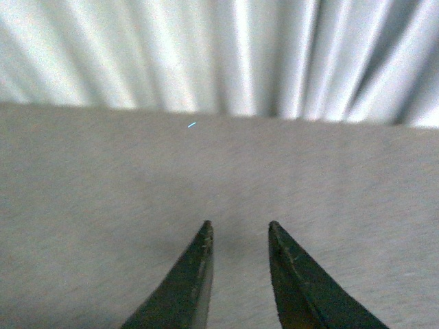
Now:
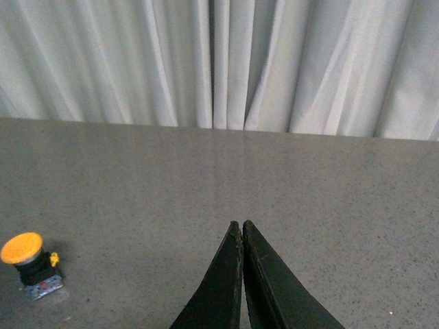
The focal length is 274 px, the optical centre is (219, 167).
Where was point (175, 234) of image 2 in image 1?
hidden
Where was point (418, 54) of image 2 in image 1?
out of view
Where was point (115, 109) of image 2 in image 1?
[175, 94]
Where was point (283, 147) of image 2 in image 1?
[402, 152]
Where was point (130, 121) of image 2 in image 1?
[193, 105]
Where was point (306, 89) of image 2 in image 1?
out of view
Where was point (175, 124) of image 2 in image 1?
[251, 110]
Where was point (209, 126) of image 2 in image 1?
[296, 115]
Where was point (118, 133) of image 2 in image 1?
[182, 127]
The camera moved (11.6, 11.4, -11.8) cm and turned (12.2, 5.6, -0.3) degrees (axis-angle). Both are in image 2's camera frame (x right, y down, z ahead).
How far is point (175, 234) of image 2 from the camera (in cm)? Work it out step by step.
Match in image 1: hidden, so can't triangulate
Estimated depth ≈ 38.5 cm
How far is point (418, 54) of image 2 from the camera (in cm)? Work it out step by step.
Match in image 1: out of view, so can't triangulate
Estimated depth ≈ 47.7 cm
